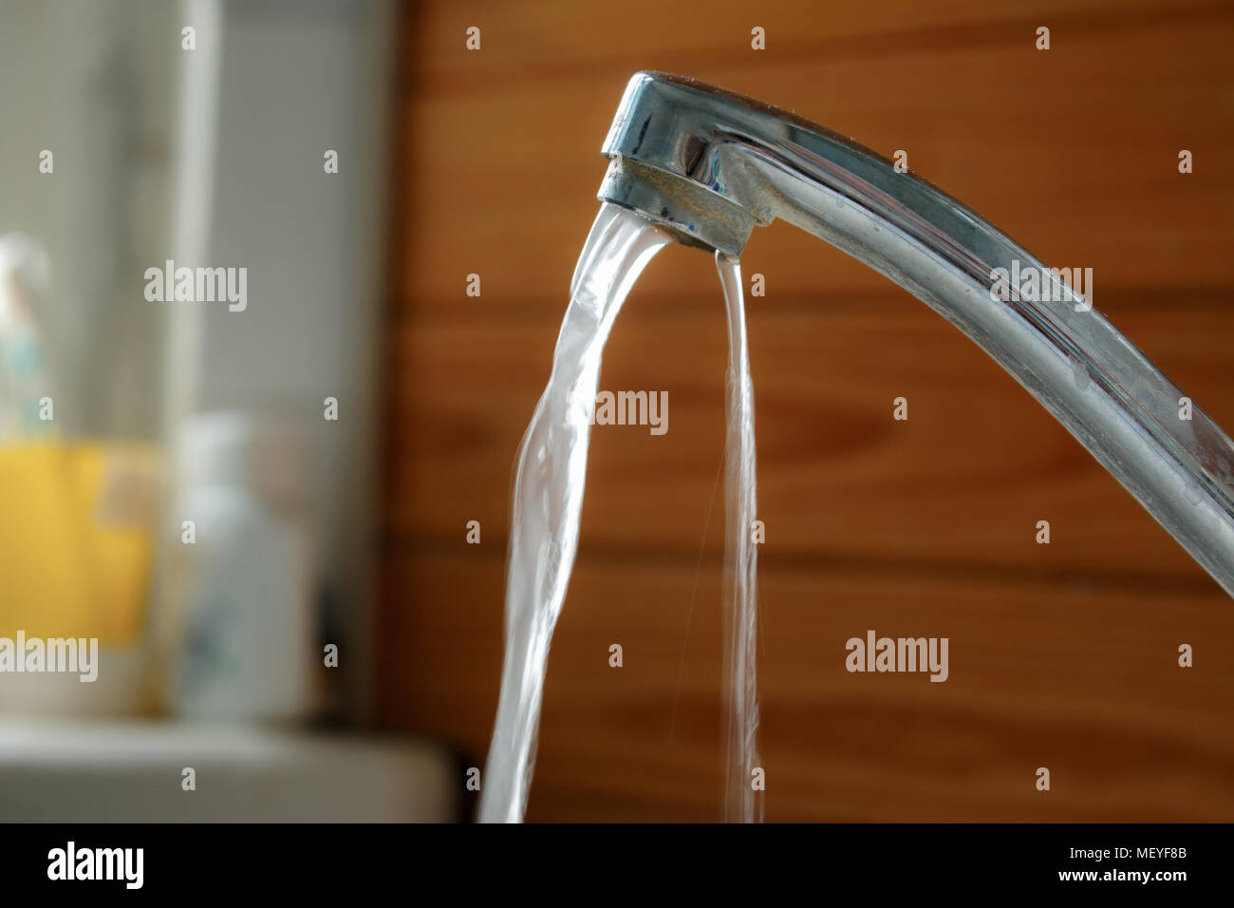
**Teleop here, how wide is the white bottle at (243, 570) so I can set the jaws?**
I'd put it at 5 centimetres.

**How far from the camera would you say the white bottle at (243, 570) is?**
Its depth is about 53 centimetres.

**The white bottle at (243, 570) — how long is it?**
It comes to about 10 centimetres.

